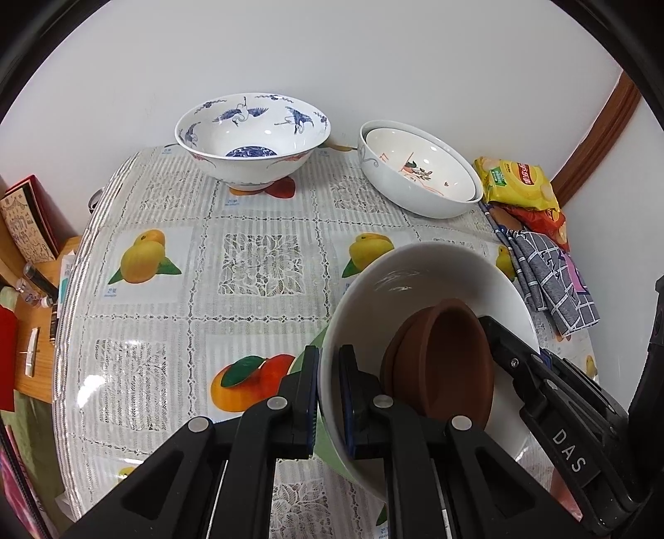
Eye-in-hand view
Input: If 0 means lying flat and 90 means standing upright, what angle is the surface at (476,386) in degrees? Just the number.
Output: 47
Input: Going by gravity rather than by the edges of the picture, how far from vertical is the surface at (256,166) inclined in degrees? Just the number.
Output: 22
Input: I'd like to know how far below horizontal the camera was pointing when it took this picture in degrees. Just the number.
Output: 55
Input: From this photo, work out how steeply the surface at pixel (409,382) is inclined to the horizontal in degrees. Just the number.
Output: 79
